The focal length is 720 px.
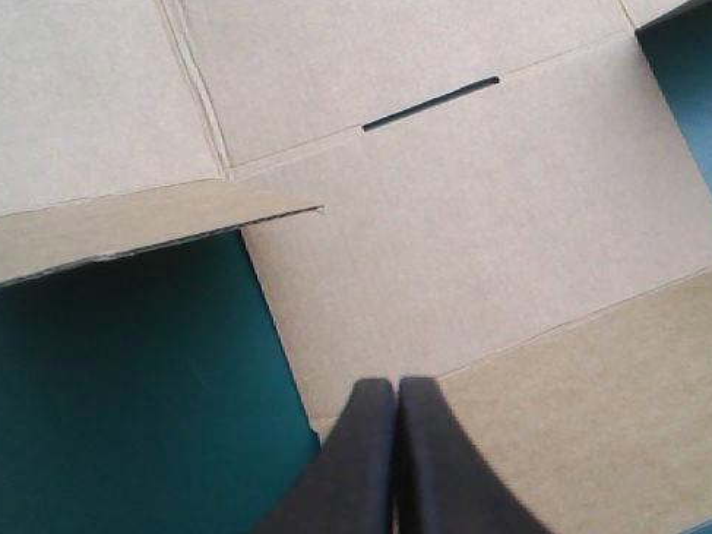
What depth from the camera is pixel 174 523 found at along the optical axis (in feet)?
0.877

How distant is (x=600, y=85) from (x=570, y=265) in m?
0.076

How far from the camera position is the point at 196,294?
0.918ft

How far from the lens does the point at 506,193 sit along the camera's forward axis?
28.4 cm

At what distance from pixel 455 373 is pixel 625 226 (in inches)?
3.51

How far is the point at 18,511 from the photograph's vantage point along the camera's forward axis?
0.270m

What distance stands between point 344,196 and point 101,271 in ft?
0.317

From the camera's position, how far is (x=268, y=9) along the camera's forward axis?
299 millimetres

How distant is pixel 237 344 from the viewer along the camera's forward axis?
0.276m

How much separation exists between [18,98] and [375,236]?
153mm

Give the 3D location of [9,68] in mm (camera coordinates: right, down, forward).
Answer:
(-139, -80, 299)

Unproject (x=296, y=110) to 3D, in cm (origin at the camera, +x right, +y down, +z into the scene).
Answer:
(-2.4, -6.4, 29.2)

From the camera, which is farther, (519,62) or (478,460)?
(519,62)

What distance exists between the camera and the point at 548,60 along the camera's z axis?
0.959ft

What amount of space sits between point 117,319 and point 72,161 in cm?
6.7

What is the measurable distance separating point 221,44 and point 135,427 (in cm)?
15.4

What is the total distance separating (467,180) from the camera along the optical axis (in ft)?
0.937

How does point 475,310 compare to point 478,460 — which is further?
point 475,310

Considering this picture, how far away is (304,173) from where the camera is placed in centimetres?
28.8

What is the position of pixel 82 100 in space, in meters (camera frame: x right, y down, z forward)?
(-0.109, -0.067, 0.296)
